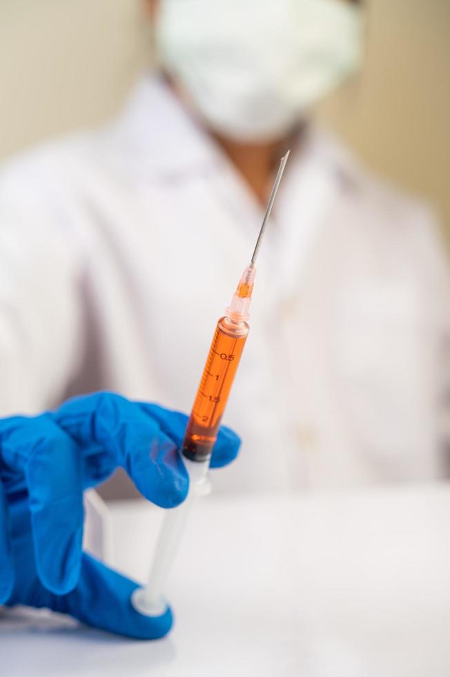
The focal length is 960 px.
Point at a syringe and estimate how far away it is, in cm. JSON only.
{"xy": [204, 420], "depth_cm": 28.5}
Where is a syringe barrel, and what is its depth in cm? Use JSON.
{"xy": [214, 387], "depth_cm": 28.5}
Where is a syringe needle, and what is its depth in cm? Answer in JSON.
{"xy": [270, 204], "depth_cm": 26.6}
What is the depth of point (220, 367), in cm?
28.3
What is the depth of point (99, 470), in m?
0.309
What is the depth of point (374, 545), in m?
0.366
